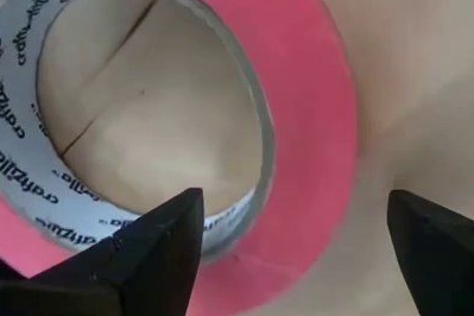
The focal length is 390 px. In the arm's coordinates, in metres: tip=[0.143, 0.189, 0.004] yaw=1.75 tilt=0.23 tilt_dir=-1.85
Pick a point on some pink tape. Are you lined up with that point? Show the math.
Pink tape: at (137, 108)
Spot straight below the gripper: (298, 214)
Error right in the image ≈ -0.051 m
Error up in the image ≈ 0.028 m
Image right, in the arm's axes = (cos(yaw), sin(yaw)) = (cos(1.75), sin(1.75)) = (-0.178, 0.984)
Image up, in the arm's axes = (-sin(yaw), cos(yaw)) = (-0.984, -0.178)
Move = error right × image right + error up × image up = -0.051 × (-0.178, 0.984) + 0.028 × (-0.984, -0.178) = (-0.018, -0.055) m
Goal = tip + move = (0.143, 0.189) + (-0.018, -0.055) = (0.125, 0.134) m
Length of the move = √((-0.018)² + (-0.055)²) = 0.058 m
Lined up (within 0.02 m)? 0.058 ≥ 0.02, so no
